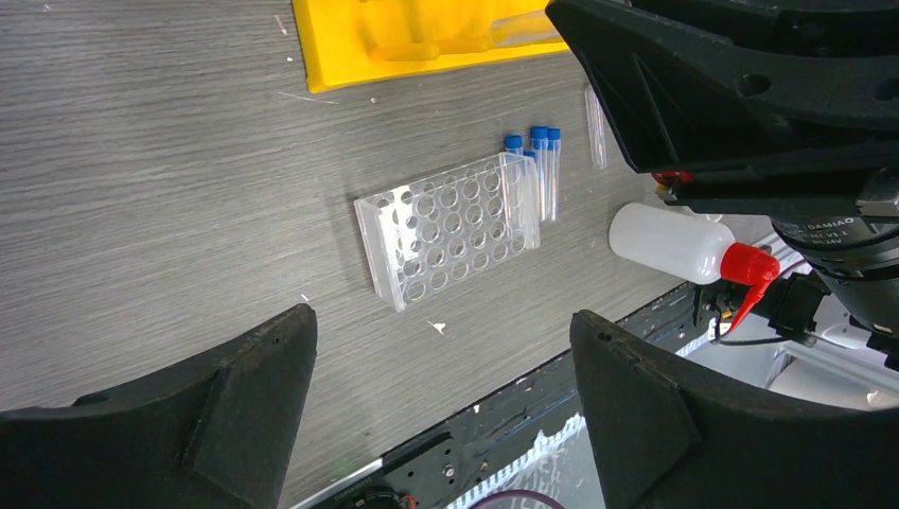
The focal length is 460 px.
What's the fingertip-to-target distance if the target is the grid rack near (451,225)? Answer in centimetres. Answer: approximately 20.6 centimeters
hmm, the bottle... left of my hand or right? Answer: right
Is the bottle beyond where the jaws end up after a 10 centimeters advance along their pointing direction? (yes/no) Answer: yes
